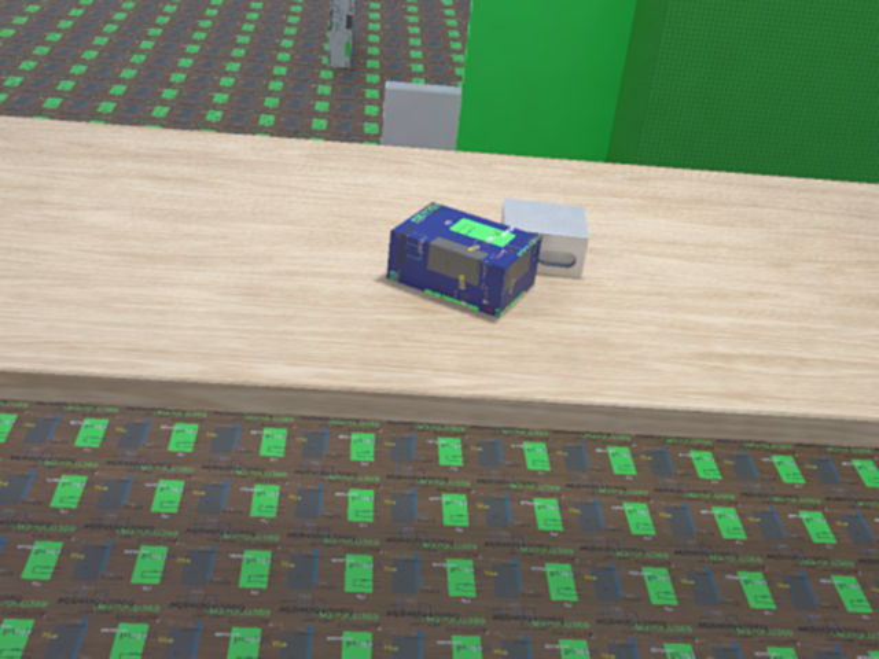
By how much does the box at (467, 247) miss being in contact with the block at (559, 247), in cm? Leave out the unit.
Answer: 0.5
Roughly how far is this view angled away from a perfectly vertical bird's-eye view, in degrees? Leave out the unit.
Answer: 59
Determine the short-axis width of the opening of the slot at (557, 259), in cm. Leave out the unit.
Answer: 1.6
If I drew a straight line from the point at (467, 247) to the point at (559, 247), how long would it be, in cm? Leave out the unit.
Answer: 10.9
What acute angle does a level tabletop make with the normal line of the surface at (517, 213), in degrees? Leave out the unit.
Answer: 90
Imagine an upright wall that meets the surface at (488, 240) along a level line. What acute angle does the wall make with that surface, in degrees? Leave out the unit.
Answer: 90
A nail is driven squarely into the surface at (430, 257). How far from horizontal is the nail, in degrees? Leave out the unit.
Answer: 0
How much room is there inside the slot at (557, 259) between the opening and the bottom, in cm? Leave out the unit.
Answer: 0.9
